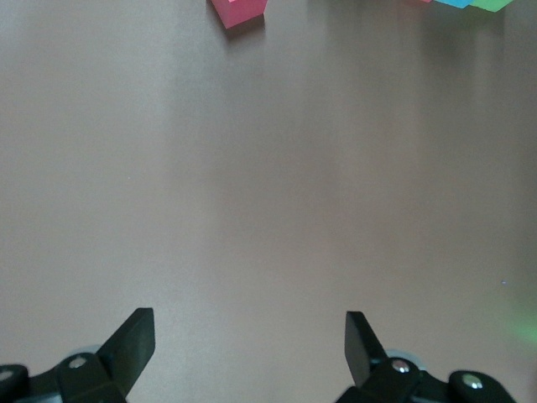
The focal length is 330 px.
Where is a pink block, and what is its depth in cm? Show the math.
Position in the image: (241, 14)
Edge pixels: (218, 14), (262, 14)
Apparent span = 262 - 218 = 44 px
Real span ≈ 6.2 cm
Depth = focal length * real span / apparent span = 330 * 6.2 / 44 = 46.5 cm
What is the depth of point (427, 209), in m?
0.506
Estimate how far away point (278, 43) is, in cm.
45.5
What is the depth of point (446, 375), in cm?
51.5
